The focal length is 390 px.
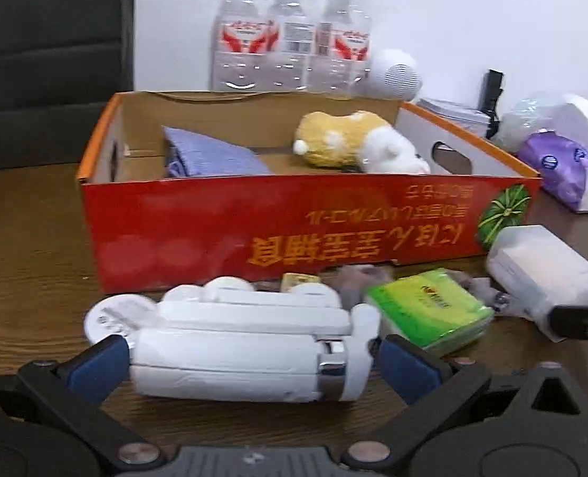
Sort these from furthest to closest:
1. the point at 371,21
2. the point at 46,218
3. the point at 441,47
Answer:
the point at 441,47
the point at 371,21
the point at 46,218

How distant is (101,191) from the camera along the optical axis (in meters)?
0.171

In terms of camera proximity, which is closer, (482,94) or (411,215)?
(411,215)

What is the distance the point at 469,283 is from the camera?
9.96 inches

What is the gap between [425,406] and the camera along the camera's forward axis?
76mm

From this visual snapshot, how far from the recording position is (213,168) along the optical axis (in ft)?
1.053

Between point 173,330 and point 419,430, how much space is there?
117 millimetres

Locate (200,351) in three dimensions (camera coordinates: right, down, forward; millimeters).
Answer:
(-37, 46, 153)

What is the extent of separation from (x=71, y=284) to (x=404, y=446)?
216 millimetres

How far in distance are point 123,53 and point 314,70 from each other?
238 millimetres

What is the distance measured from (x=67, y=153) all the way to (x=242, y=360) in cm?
33.1

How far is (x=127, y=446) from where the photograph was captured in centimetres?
5.9

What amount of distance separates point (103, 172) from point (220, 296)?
0.381 feet

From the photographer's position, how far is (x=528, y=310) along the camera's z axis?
22.9 cm

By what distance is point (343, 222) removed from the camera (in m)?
0.231

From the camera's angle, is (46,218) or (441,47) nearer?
(46,218)

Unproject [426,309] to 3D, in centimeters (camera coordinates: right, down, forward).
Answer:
(7.2, 3.8, 20.4)

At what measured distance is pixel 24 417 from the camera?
0.248 feet

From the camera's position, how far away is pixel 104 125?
0.249 meters

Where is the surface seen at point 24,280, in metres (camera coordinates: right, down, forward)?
(-0.169, 0.027, 0.206)

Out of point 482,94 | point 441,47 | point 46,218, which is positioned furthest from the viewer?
point 482,94

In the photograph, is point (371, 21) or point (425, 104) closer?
point (371, 21)

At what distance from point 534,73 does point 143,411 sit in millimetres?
818
